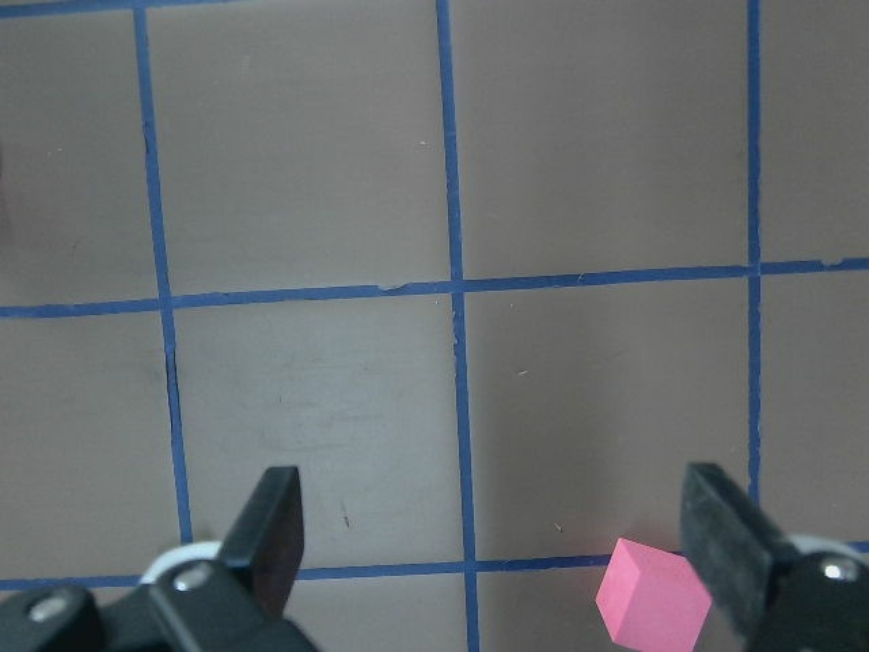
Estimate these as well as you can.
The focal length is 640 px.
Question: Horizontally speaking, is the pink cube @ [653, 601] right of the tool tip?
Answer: Yes.

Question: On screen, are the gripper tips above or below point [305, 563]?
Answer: Above.

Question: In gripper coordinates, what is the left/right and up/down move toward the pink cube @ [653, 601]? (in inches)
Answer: Right 5.3in, down 8.7in.

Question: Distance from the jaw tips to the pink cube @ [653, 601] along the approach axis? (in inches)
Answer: Roughly 10.4in.

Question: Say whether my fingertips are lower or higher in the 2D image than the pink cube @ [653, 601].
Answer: Higher.

